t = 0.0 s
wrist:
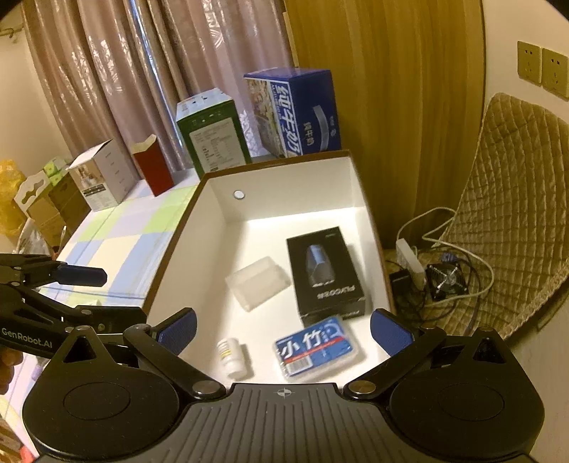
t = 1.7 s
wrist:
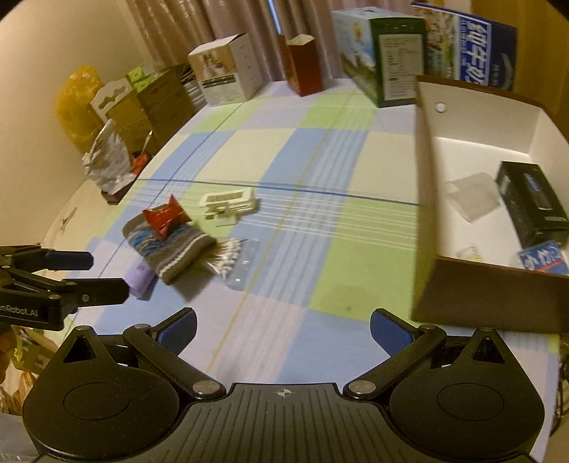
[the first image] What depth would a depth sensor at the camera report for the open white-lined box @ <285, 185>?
approximately 0.438 meters
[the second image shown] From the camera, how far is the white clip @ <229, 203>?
approximately 0.372 meters
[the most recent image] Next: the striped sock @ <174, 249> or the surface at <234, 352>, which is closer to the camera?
the surface at <234, 352>
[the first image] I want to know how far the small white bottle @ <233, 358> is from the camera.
approximately 0.289 meters
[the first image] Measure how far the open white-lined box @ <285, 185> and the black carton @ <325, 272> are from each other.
approximately 0.183 meters
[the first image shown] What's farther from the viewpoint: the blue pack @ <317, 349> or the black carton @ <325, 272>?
the black carton
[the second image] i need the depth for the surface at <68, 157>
approximately 1.232 meters
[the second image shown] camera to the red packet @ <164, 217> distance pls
approximately 0.333 meters
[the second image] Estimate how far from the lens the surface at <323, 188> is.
approximately 0.381 meters
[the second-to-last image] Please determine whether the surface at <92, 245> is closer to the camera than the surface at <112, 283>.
no
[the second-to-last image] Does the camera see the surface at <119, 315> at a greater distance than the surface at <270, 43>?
no
